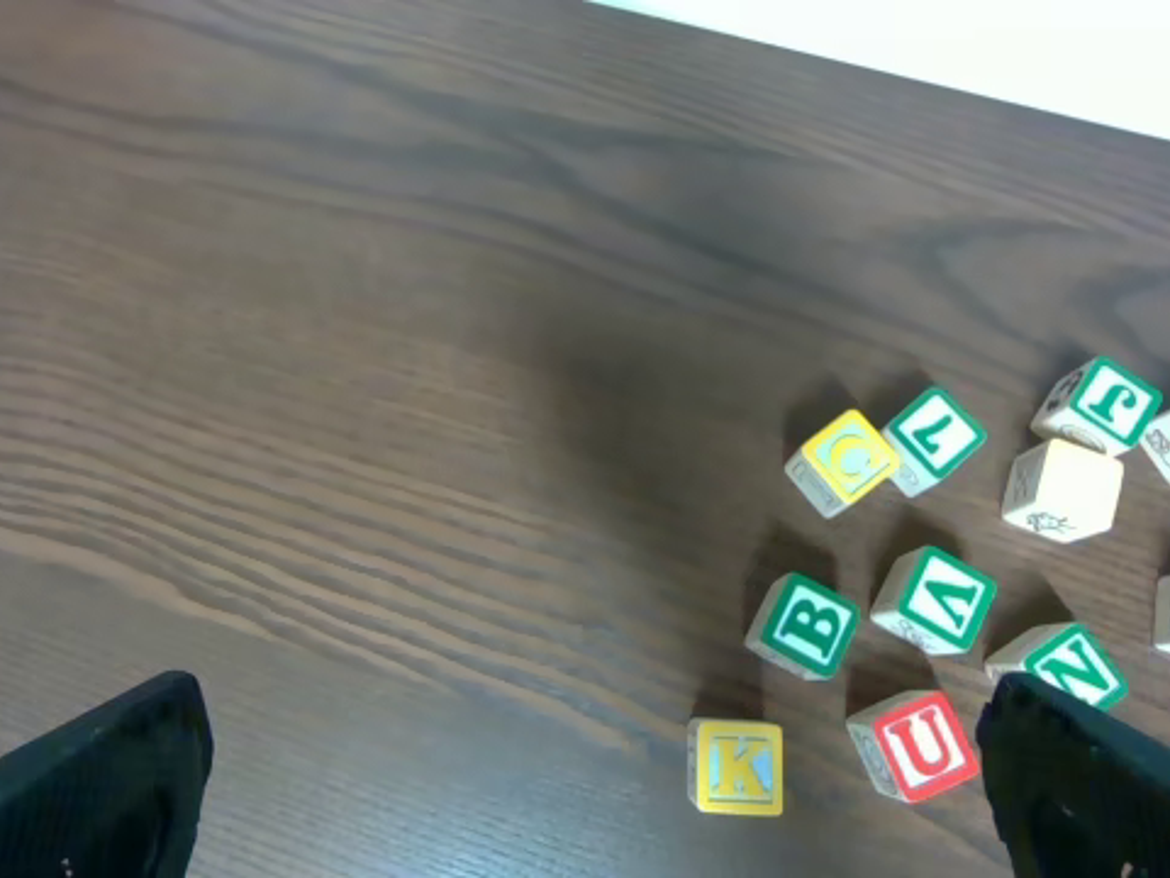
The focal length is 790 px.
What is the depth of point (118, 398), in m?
0.353
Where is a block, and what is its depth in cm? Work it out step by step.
Location: (1066, 479)
Opposite edges: (1048, 538), (1078, 447)
Size in pixels = sqrt((1078 - 1048)**2 + (538 - 447)**2) = 96 px
True size ~ 3.9 cm
Depth = focal length * true size / size in pixels = 790 * 3.9 / 96 = 32.1 cm
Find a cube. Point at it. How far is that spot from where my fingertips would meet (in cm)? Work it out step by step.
Where the fingertips would meet: pixel (581, 721), depth ~ 9.5 cm
Cube: pixel (920, 759), depth ~ 28.0 cm
Ahead = object depth - fingertip depth = 28.0 - 9.5 = 18.5 cm
Right of the fingertips ~ 11.8 cm
Down from the fingertips ~ 7.9 cm
Total distance = sqrt(ahead**2 + right**2 + down**2) = sqrt(18.5**2 + 11.8**2 + 7.9**2) = 23.3 cm
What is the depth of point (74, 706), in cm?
31.3
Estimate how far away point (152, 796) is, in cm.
8.4
